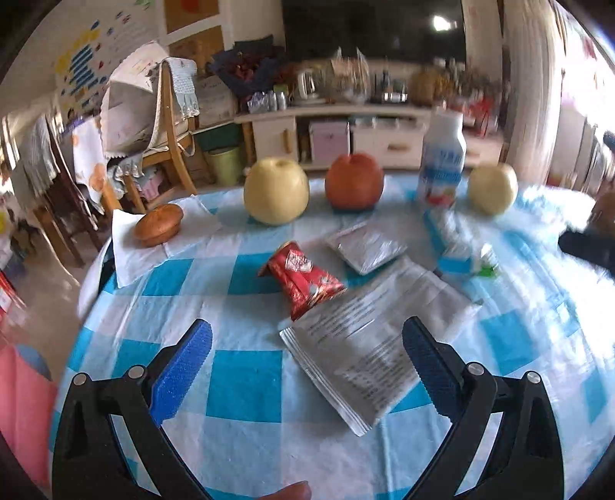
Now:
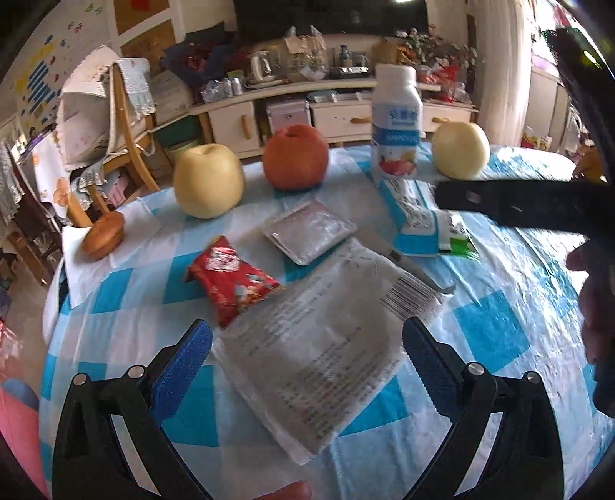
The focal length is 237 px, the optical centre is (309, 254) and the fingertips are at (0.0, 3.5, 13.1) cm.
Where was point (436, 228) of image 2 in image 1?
[470, 254]
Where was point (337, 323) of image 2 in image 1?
[393, 321]
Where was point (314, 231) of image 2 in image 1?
[373, 247]
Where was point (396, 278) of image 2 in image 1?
[438, 291]
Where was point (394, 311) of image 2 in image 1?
[437, 315]
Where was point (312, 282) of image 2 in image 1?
[373, 287]
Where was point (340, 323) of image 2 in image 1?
[395, 321]
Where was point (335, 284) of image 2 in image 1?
[391, 290]
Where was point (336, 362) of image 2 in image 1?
[392, 351]
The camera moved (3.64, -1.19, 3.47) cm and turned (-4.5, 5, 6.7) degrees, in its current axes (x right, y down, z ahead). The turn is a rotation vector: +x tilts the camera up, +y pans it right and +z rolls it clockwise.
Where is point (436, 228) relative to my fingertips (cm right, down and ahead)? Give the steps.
Match in image 1: (470, 254)
Lens distortion: too large to triangulate
Depth by eye: about 16.4 cm
Right of the camera: about 9.9 cm
Down from the camera: about -2.0 cm
Offset = (right, down, depth) - fingertips = (9.9, -2.0, 16.4) - (0.0, 3.5, 13.1) = (9.9, -5.5, 3.3) cm
Is that point where the fingertips would close? no
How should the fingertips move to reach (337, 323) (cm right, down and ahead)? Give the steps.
Match in image 1: (393, 321)
Lens distortion: too large to triangulate
Depth by eye: about 13.8 cm
Right of the camera: about 1.7 cm
Down from the camera: about 4.2 cm
Offset = (right, down, depth) - fingertips = (1.7, 4.2, 13.8) - (0.0, 3.5, 13.1) = (1.7, 0.7, 0.7) cm
Is that point where the fingertips would close? maybe
